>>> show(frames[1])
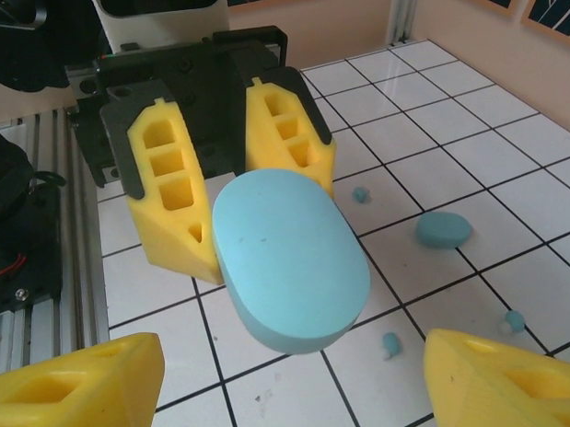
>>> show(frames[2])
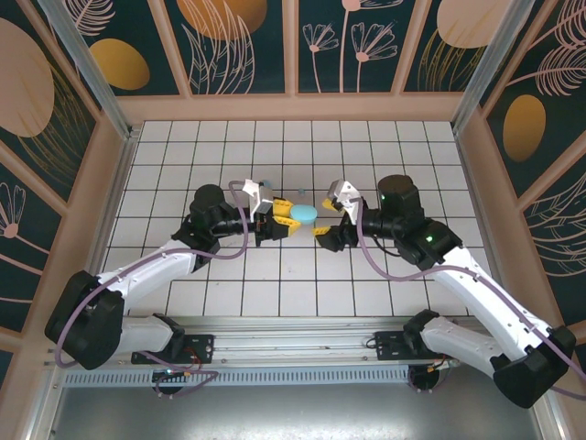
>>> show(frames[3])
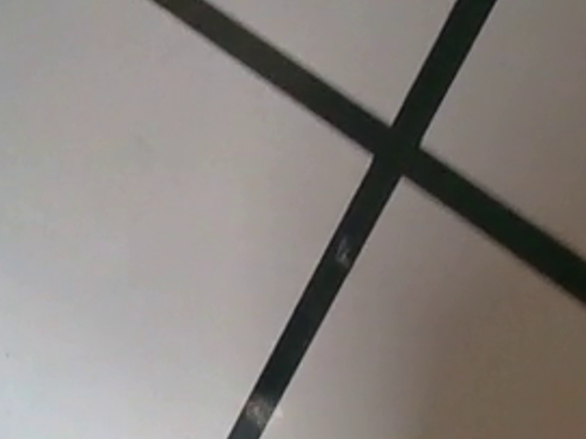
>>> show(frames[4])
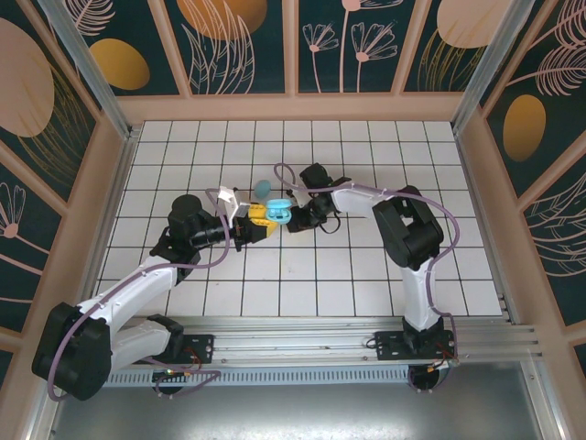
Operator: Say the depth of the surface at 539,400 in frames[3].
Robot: around 0.084 meters
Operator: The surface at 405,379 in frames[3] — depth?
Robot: around 0.093 meters
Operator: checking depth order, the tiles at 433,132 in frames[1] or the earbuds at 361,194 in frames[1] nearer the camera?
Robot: the earbuds
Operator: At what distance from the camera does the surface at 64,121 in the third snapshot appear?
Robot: around 0.121 meters
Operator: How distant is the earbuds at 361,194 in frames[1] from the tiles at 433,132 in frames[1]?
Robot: around 0.193 meters
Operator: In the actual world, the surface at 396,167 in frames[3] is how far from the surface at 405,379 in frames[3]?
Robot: around 0.023 meters
